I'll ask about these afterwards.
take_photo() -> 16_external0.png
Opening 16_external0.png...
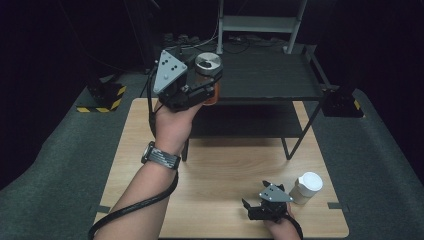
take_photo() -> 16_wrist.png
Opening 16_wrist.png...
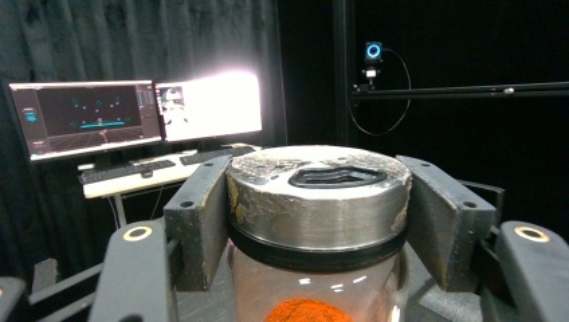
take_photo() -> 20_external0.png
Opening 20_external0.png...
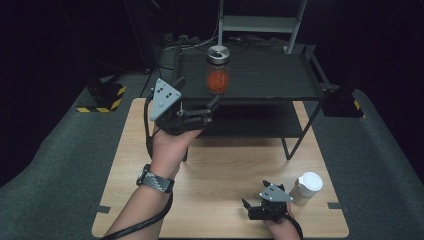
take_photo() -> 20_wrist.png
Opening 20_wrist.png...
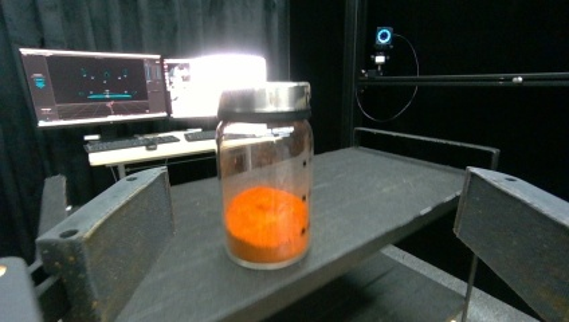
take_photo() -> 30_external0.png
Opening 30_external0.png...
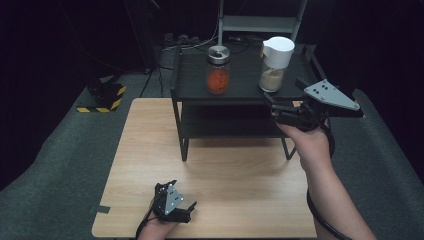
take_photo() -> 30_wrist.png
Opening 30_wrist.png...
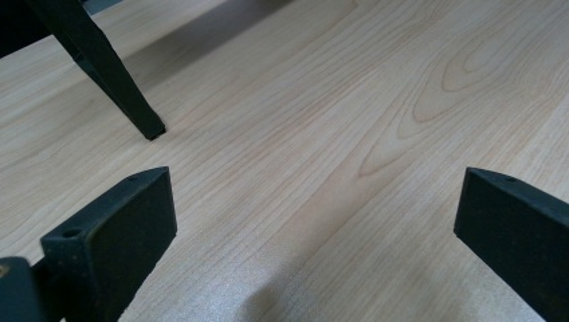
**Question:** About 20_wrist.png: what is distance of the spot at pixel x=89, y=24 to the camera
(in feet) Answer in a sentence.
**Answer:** The estimated depth of the spot at pixel x=89, y=24 from the camera is 6.0 ft.

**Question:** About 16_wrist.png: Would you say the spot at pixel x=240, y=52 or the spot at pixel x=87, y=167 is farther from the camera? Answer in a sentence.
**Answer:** Out of the spot at pixel x=240, y=52 and the spot at pixel x=87, y=167, the one further from the camera is the spot at pixel x=240, y=52.

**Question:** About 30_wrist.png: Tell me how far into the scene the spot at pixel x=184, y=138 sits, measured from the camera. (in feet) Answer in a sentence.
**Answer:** Measured from the camera, the spot at pixel x=184, y=138 is 0.6 ft away.

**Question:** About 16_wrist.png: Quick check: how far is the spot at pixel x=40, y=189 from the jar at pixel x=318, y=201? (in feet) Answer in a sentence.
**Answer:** distance from the spot at pixel x=40, y=189 to the jar at pixel x=318, y=201 is roughly 7.5 ft

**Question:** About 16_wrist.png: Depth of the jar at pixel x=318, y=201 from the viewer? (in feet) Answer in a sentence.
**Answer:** The distance from the camera to the jar at pixel x=318, y=201 is 0.2 ft.

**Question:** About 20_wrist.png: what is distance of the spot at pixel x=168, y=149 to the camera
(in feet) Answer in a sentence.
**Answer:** In camera coordinates, the spot at pixel x=168, y=149 has a depth of 5.1 ft.

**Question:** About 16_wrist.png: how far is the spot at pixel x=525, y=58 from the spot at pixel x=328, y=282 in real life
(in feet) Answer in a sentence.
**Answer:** In the real scene, the spot at pixel x=328, y=282 and the spot at pixel x=525, y=58 are separated by 3.9 ft, point to point.

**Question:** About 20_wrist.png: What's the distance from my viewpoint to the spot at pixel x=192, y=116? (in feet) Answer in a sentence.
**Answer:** The spot at pixel x=192, y=116 is at a depth of 6.6 ft.

